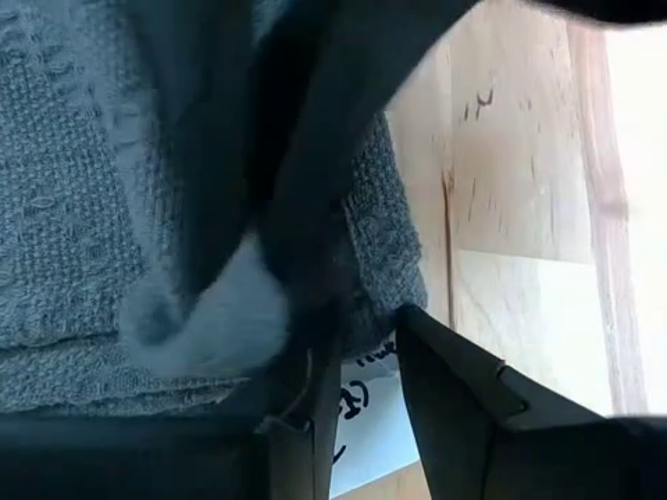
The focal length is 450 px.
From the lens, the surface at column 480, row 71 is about 14.8 centimetres away.
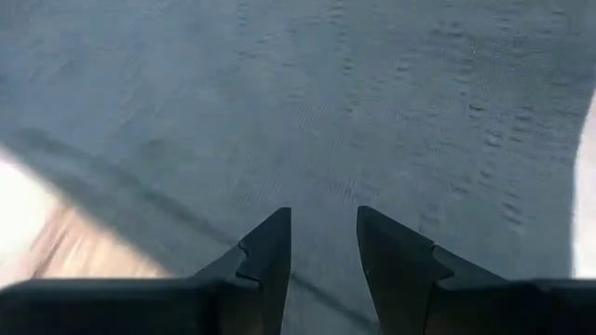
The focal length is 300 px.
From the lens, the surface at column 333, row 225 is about 13.7 centimetres away.
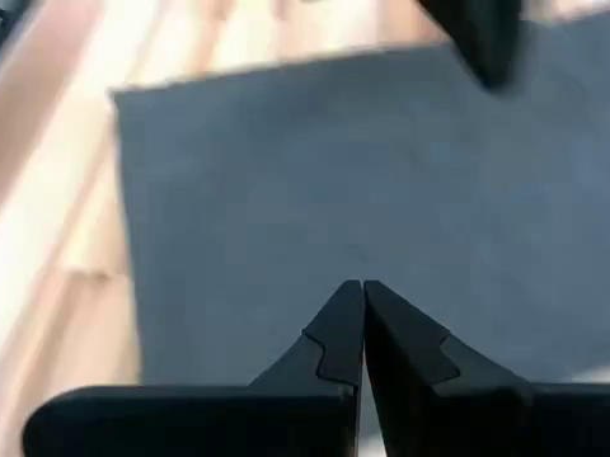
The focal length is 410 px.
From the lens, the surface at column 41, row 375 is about 19.6 centimetres away.
